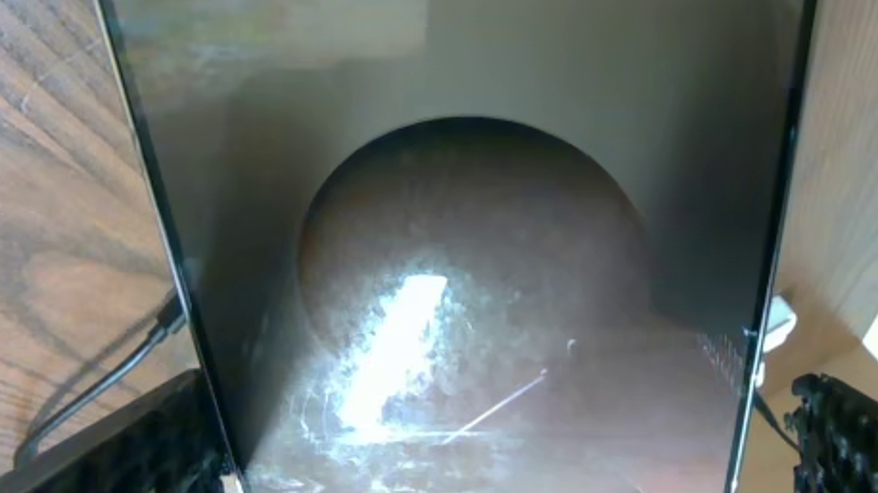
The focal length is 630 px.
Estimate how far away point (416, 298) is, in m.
0.08
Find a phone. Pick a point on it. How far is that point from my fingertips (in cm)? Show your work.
Where the fingertips would meet: at (523, 409), depth ≈ 9.5 cm
Phone: at (459, 43), depth ≈ 6.8 cm
Forward = object depth − fingertip depth = 6.8 − 9.5 = -2.7 cm
Right of the fingertips ≈ -0.7 cm
Down from the fingertips ≈ -5.0 cm
Total distance = √(forward² + right² + down²) = √((-2.7)² + (-0.7)² + (-5.0)²) = 5.7 cm
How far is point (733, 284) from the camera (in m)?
0.08
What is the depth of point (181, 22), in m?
0.07
